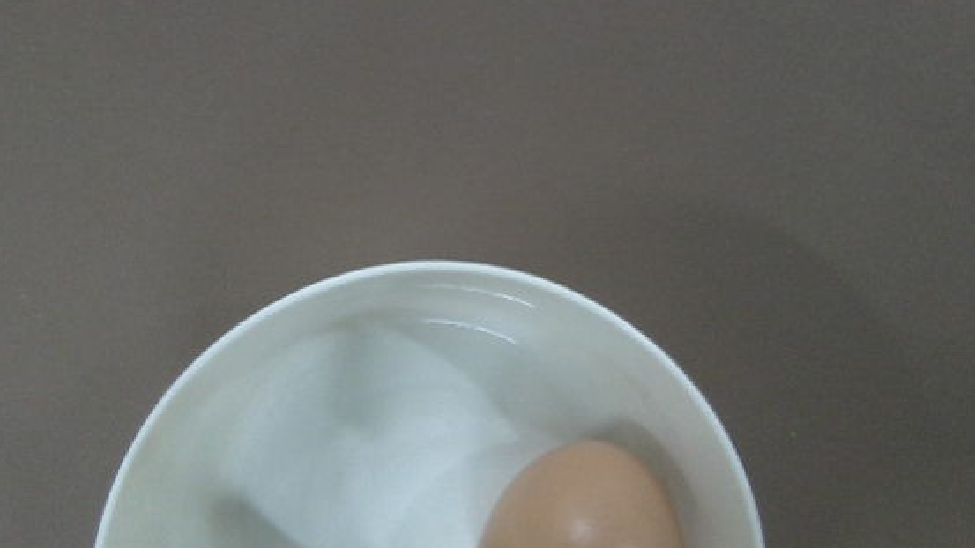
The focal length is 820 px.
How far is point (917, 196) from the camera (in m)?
0.193
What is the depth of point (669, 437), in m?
0.166
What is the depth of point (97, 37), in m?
0.187
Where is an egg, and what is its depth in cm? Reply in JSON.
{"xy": [582, 538], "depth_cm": 15.6}
